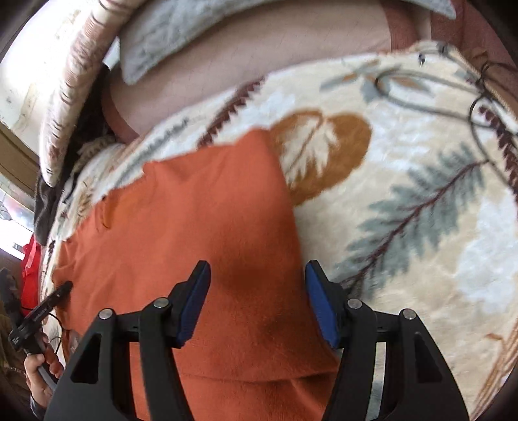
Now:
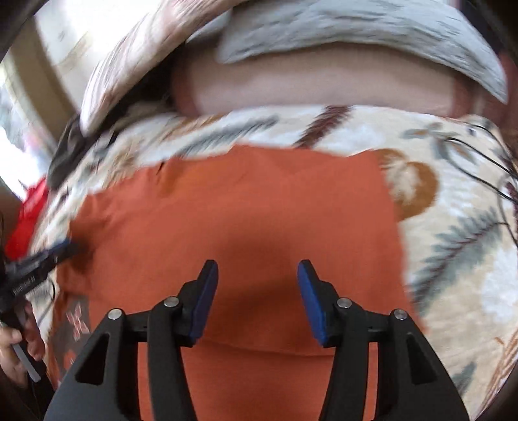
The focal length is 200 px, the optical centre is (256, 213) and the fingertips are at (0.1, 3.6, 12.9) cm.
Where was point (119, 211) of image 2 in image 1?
[82, 251]
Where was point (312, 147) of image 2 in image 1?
[214, 140]
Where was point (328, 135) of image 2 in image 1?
[234, 119]
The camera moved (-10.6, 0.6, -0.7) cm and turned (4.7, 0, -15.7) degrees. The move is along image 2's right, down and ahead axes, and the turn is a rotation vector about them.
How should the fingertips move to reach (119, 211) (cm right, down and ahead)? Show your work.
Match in image 1: (82, 251)
Lens distortion: too large to triangulate
Depth by eye ≈ 24.5 cm
Right of the camera ≈ -20.3 cm
Down from the camera ≈ -0.3 cm
From the fingertips = (right, down, depth) - fingertips = (-20.3, -0.3, 24.5) - (0.1, 3.6, 12.9) = (-20.4, -3.9, 11.6) cm
If I closed now, would that point be between the fingertips? no
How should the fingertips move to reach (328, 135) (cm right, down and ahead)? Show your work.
Match in image 1: (234, 119)
Lens distortion: too large to triangulate
Depth by eye ≈ 26.5 cm
Right of the camera ≈ 10.5 cm
Down from the camera ≈ -11.5 cm
From the fingertips = (right, down, depth) - fingertips = (10.5, -11.5, 26.5) - (0.1, 3.6, 12.9) = (10.4, -15.1, 13.6) cm
If I closed now, would that point be between the fingertips? no
